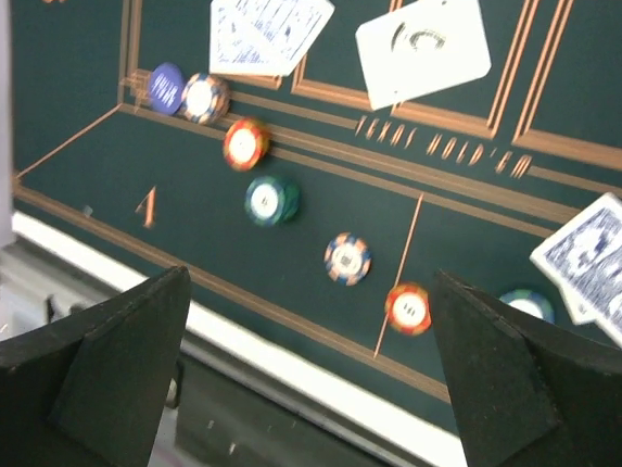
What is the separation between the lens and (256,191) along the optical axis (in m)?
0.37

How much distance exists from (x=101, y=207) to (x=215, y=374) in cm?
24.3

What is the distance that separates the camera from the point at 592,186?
27.6 cm

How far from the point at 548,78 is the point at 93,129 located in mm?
469

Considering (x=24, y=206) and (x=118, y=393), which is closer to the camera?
(x=118, y=393)

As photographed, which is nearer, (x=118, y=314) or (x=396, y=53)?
(x=118, y=314)

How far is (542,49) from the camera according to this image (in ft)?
0.90

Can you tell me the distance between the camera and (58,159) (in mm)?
543

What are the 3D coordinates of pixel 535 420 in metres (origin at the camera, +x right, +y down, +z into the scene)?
(0.042, 0.035, 0.079)

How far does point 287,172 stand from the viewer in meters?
0.39

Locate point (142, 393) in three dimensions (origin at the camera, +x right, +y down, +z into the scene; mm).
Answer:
(-43, 41, 111)

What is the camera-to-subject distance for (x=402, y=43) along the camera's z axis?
1.032 feet

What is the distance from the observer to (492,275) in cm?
31.9

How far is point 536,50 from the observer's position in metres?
0.28

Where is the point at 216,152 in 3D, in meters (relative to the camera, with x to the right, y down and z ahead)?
(-0.093, -0.080, 0.420)

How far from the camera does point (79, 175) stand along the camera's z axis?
0.53 m

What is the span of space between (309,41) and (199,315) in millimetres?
308

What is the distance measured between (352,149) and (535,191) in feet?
0.47

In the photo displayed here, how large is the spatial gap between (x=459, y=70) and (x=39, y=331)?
0.30 meters

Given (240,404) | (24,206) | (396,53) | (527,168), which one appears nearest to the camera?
(527,168)

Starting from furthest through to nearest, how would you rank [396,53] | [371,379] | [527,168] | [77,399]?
[371,379] > [396,53] > [527,168] > [77,399]

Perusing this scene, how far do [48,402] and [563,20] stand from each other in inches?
12.84
